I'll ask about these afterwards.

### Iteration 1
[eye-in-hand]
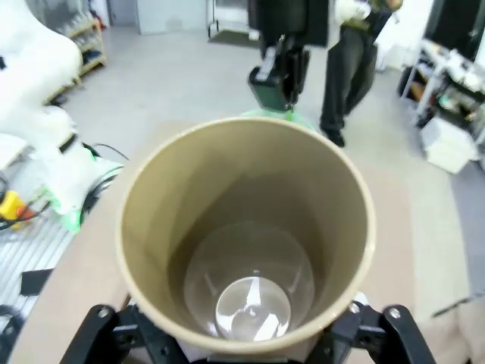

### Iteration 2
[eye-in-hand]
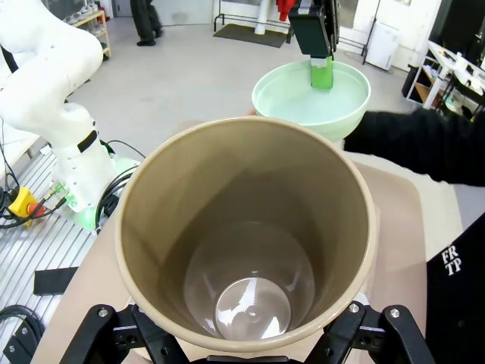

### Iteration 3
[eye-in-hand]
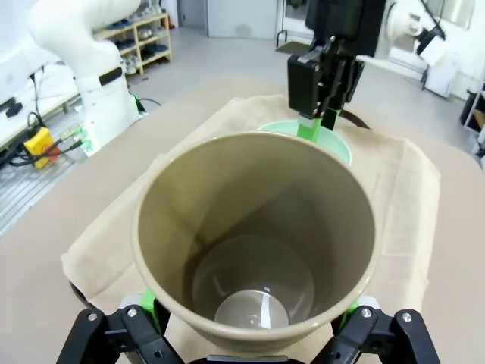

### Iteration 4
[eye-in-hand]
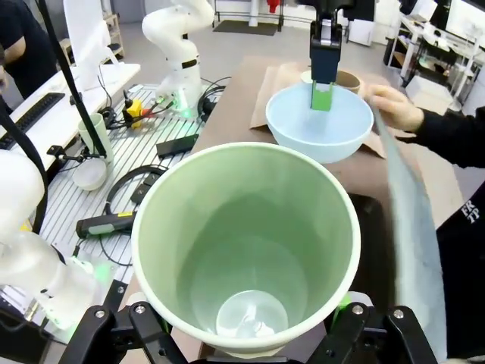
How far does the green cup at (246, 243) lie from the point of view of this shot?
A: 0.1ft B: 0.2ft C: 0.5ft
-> C
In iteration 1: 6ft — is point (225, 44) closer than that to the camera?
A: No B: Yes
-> A
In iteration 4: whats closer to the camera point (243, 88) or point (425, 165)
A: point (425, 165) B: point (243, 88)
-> B
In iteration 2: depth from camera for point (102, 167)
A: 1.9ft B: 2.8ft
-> A
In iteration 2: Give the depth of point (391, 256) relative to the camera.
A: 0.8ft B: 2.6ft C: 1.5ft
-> C
